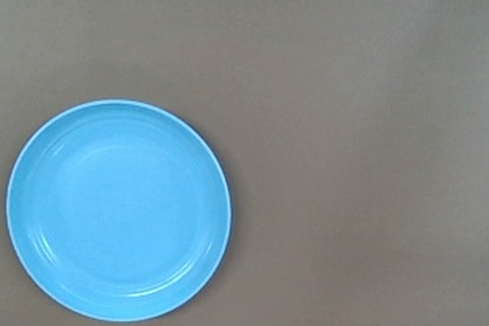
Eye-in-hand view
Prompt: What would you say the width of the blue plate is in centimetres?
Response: 20.5 cm

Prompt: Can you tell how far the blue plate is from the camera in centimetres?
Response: 55.2 cm

